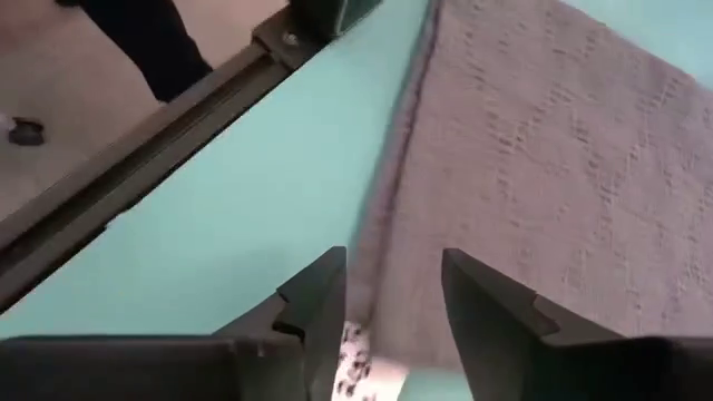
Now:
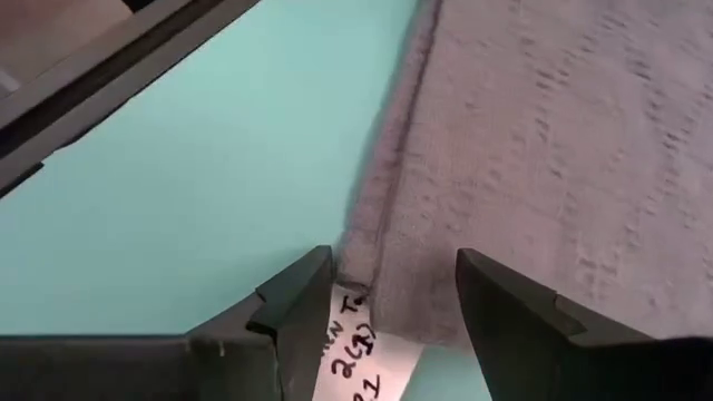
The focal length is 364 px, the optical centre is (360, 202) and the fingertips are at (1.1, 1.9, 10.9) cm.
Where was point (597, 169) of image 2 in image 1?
[547, 219]
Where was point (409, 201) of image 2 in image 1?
[398, 251]
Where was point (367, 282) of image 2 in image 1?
[365, 315]
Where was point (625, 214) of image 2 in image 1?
[570, 255]
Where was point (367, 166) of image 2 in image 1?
[362, 221]
